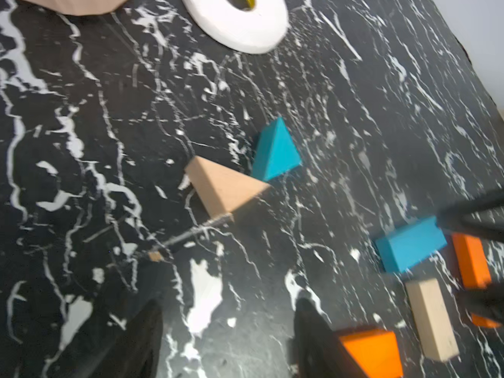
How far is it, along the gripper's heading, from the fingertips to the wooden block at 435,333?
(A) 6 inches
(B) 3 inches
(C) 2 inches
B
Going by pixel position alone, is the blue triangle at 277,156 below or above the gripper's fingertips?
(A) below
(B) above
B
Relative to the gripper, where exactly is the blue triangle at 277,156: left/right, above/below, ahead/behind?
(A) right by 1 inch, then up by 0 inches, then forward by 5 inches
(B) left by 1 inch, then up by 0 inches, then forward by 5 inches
A
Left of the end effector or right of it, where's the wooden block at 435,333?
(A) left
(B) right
B
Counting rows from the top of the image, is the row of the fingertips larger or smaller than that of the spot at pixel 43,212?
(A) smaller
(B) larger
B
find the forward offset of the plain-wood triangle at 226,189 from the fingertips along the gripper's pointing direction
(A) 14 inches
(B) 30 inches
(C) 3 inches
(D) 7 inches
C
